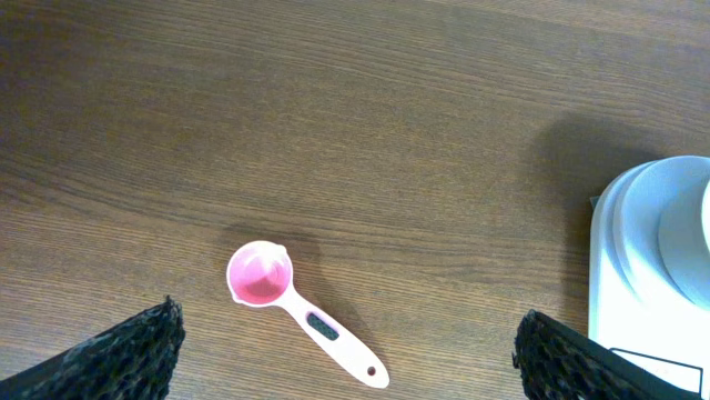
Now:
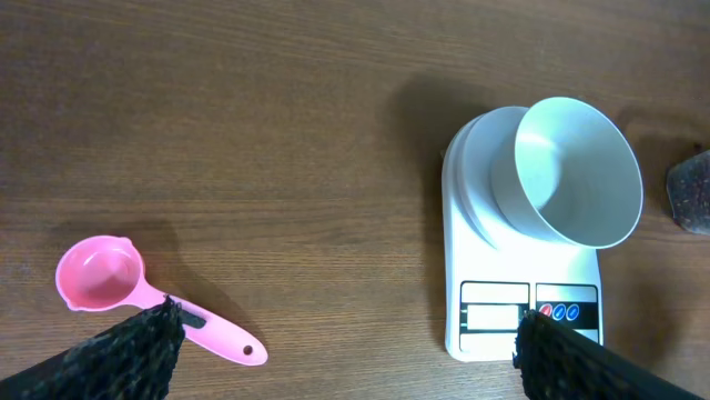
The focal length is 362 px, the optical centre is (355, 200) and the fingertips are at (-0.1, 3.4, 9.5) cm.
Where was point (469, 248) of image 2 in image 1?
[617, 305]
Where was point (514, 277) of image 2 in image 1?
[677, 353]
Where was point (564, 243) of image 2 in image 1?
out of view
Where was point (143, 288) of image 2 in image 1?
[290, 293]
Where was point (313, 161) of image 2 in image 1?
[451, 194]
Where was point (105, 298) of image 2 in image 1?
[259, 296]
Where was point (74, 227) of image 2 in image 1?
[241, 229]
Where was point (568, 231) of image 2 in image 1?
out of view
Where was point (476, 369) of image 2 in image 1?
out of view
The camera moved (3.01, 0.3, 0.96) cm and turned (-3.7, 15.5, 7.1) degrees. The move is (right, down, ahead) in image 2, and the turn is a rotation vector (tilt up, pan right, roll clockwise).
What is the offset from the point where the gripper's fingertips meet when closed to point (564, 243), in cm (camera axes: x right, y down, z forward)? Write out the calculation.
Same point in image 1: out of view, so can't triangulate
Estimated depth ≈ 25.9 cm
Right of the camera = (x − centre x) × depth / focal length = (564 − 355) × 25.9 / 362 = 15.0 cm
Down from the camera = (y − centre y) × depth / focal length = (243 − 200) × 25.9 / 362 = 3.1 cm
Offset = (right, down, depth) − fingertips = (15.0, 3.1, 25.9) − (-0.1, 3.4, 9.5) = (15.1, -0.3, 16.4) cm
If I closed now, would that point be between the fingertips? no
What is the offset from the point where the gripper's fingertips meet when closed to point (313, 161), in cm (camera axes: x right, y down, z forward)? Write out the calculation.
Same point in image 1: (451, 194)
Lens distortion: small
With the camera's turn undone = (451, 194) rotated by (3.7, -15.5, -7.1) degrees = (348, 166)
Disparity in x = 348 − 313 = 35 px
Pixels from centre = 348 − 355 = -7 px
Depth = (focal length × move right − pixels from centre × move ahead) / disparity = (362 × 3.01 − (-7) × 0.96) / 35 = (1089.62 − (-6.72)) / 35 = 1096.34 / 35 = 31.3 cm
Right of the camera = (x − centre x) × depth / focal length = (313 − 355) × 31.3 / 362 = -3.6 cm
Down from the camera = (y − centre y) × depth / focal length = (161 − 200) × 31.3 / 362 = -3.4 cm
Offset = (right, down, depth) − fingertips = (-3.6, -3.4, 31.3) − (-0.1, 3.4, 9.5) = (-3.5, -6.8, 21.8) cm
If I closed now, would that point be between the fingertips? no
